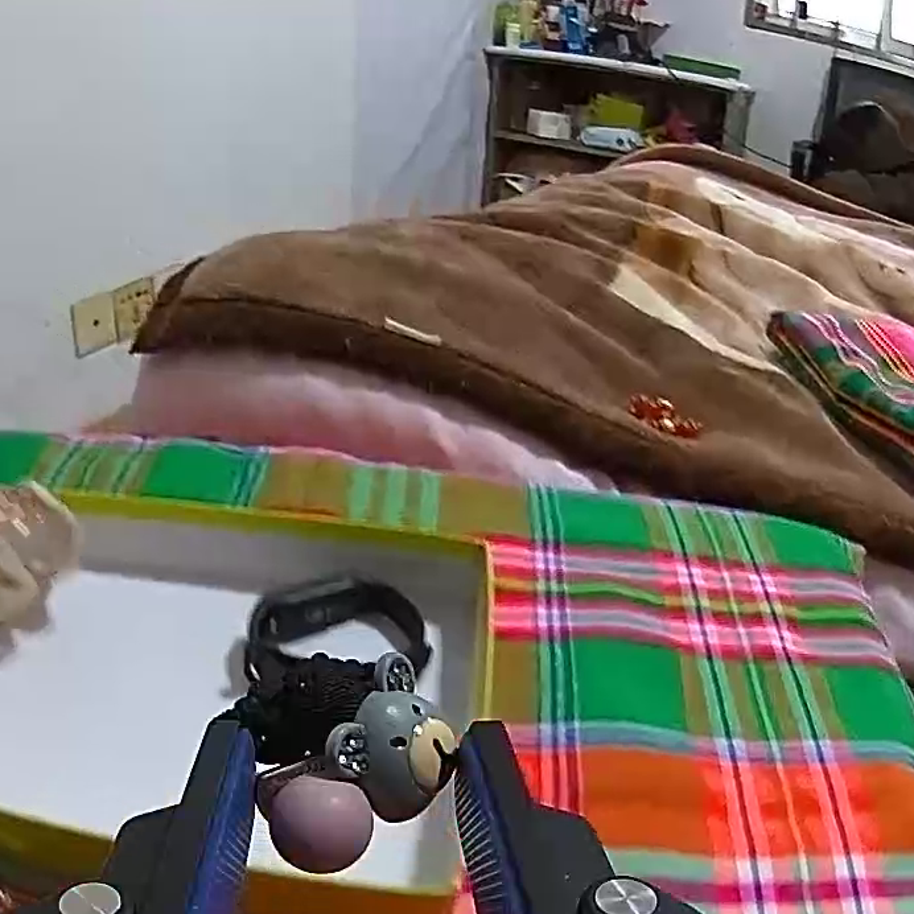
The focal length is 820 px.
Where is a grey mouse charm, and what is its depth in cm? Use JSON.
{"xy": [394, 750], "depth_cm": 11.9}
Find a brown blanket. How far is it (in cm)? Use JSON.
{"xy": [585, 297], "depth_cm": 61.6}
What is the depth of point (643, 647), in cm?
29.7
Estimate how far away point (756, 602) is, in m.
0.320
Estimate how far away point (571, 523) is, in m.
0.363
